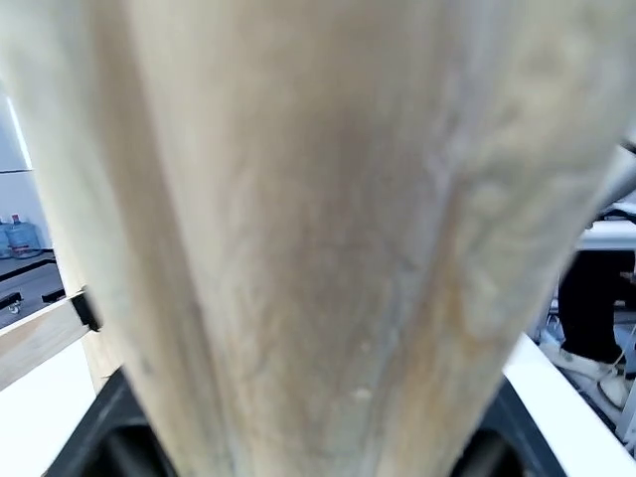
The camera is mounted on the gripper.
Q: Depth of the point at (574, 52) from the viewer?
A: Approx. 37 millimetres
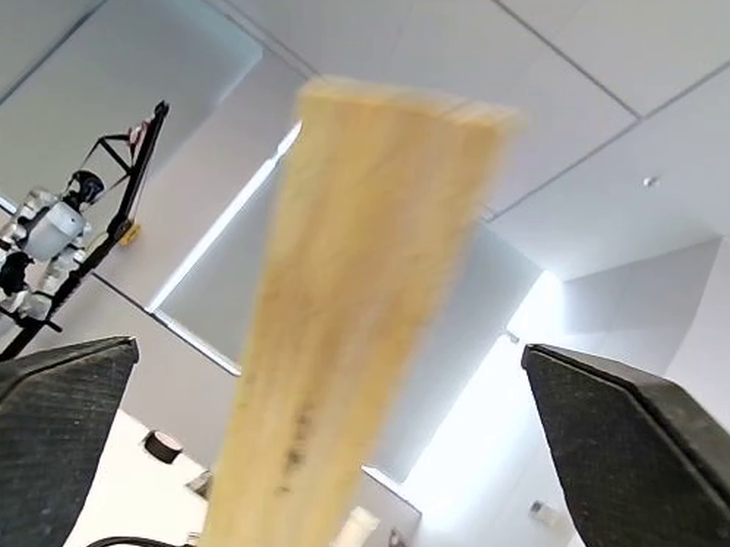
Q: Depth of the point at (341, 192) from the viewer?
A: Approx. 85 millimetres
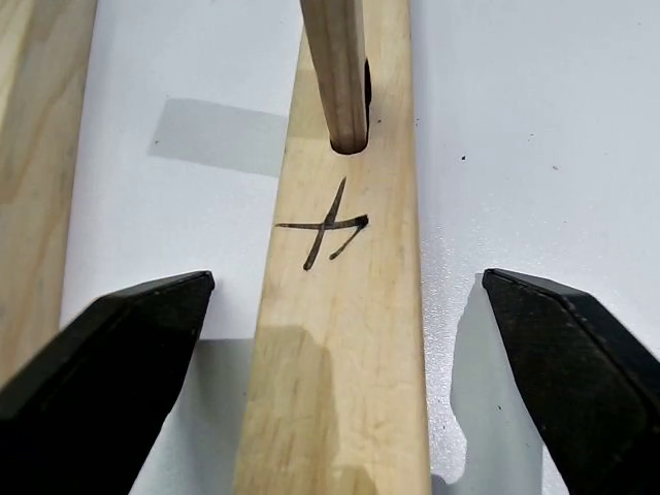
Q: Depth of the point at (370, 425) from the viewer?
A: Approx. 68 millimetres
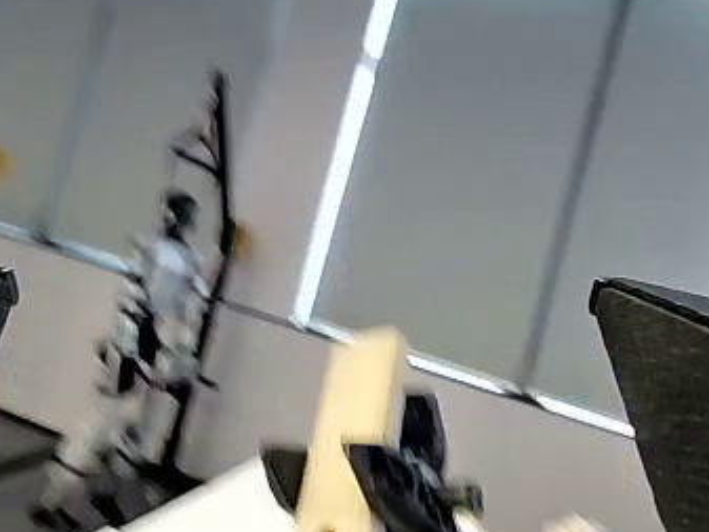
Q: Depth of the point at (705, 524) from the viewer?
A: Approx. 74 millimetres
